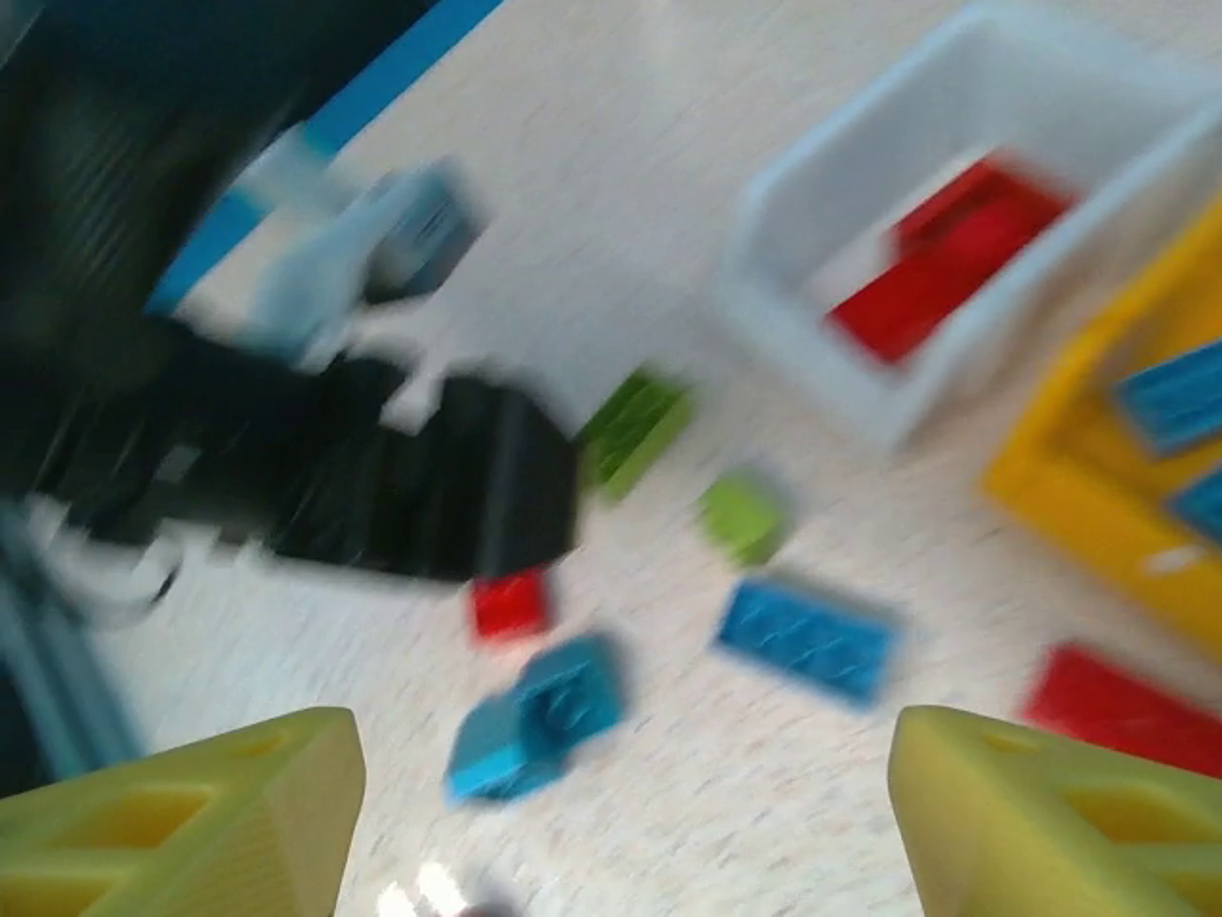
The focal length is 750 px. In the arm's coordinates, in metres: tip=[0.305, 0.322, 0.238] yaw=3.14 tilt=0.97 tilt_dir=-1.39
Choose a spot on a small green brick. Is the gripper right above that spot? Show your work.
Small green brick: pixel (642, 419)
Where the gripper would land: (780, 823)
Gap right in the image ≈ -0.043 m
Gap up in the image ≈ 0.174 m
Image right, in the arm's axes = (cos(yaw), sin(yaw)) = (cos(3.14), sin(3.14)) = (-1.000, 0.002)
Image up, in the arm's axes = (-sin(yaw), cos(yaw)) = (-0.002, -1.000)
Move = gap right × image right + gap up × image up = -0.043 × (-1.000, 0.002) + 0.174 × (-0.002, -1.000) = (0.043, -0.174) m
Target = tip + move = (0.305, 0.322) + (0.043, -0.174) = (0.348, 0.148) m
Length of the move = √(0.043² + (-0.174)²) = 0.179 m
Lined up (within 0.02 m)? 0.179 ≥ 0.02, so no
